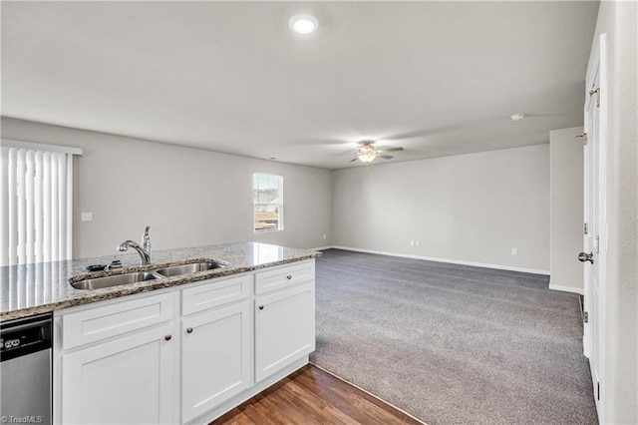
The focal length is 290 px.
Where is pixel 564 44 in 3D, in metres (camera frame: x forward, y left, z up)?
(2.04, -1.73, 1.19)

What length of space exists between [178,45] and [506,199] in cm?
604

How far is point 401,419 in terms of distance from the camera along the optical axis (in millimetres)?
1756

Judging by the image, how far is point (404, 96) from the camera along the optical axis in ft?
9.71

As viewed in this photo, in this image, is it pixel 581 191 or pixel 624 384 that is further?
pixel 581 191

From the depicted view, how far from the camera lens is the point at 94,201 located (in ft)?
14.4

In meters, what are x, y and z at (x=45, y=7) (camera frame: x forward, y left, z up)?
(1.65, 1.56, 1.17)

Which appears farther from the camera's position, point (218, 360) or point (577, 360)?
point (577, 360)

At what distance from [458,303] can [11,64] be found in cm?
512

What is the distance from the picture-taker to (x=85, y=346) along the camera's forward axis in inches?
50.9

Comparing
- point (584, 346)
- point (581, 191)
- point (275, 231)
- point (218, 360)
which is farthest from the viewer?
point (275, 231)

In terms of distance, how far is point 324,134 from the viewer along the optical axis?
14.6 ft

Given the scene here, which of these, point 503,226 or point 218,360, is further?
point 503,226

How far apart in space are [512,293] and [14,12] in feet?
19.0

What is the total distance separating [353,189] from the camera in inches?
325

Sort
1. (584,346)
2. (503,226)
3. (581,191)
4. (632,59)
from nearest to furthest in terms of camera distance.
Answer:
(632,59) → (584,346) → (581,191) → (503,226)

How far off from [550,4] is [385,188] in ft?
19.5

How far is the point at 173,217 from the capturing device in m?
5.34

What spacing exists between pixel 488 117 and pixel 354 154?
9.18ft

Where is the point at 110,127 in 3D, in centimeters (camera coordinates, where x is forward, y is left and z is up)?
(411, 297, 121)

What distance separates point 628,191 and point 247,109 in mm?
3223

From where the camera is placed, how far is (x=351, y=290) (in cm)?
446

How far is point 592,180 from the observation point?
2.05m
